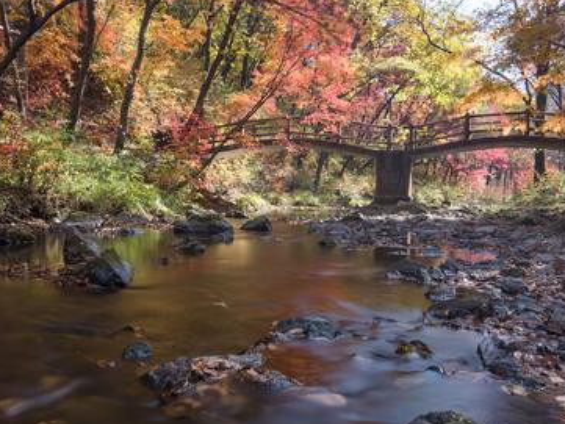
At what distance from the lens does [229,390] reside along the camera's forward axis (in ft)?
10.6

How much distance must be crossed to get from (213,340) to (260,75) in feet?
55.2

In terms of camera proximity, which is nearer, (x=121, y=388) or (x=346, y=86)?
(x=121, y=388)

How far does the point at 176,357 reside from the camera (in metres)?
3.70

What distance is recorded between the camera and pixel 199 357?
12.0ft

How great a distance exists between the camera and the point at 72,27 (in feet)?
49.6

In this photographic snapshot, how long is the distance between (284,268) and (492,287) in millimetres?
2809

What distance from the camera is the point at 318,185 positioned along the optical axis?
27720 mm

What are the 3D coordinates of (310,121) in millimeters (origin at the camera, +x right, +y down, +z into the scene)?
(1116, -3718, 21412)

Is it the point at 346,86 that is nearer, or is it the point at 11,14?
the point at 11,14

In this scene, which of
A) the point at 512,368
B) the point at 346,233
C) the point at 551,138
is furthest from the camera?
the point at 551,138

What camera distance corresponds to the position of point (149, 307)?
197 inches

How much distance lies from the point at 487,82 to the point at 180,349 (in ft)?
53.1

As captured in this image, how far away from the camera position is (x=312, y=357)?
3941 mm

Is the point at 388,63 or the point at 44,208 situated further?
the point at 388,63

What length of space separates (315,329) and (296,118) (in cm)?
1650

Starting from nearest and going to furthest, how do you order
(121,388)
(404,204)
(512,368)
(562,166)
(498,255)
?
(121,388) → (512,368) → (498,255) → (404,204) → (562,166)

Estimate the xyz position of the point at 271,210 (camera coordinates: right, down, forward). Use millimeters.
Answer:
(-461, -70, 20487)

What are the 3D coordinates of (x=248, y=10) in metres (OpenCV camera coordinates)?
(-1.43, -8.21, 21.05)

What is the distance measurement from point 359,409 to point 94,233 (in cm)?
830

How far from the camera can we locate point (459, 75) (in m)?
24.5

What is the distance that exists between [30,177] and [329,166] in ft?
74.7

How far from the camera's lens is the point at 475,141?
19.6 m
